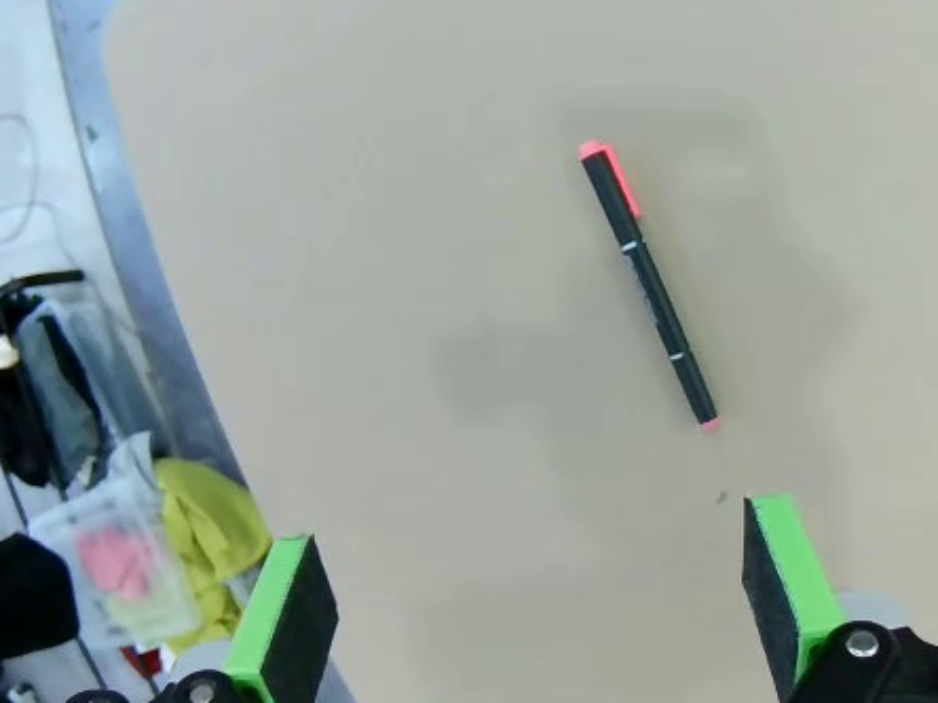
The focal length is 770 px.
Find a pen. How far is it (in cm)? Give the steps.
Location: (598, 161)
Opposite edges: (591, 142), (714, 422)
Span in the image = sqrt((714 - 591)**2 + (422 - 142)**2) = 306 px
Physical span ~ 13.5 cm
Distance = focal length * physical span / span in the image = 770 * 13.5 / 306 = 34.0 cm
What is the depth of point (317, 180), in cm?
37.4
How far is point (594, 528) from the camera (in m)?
0.362
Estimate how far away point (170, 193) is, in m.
0.398
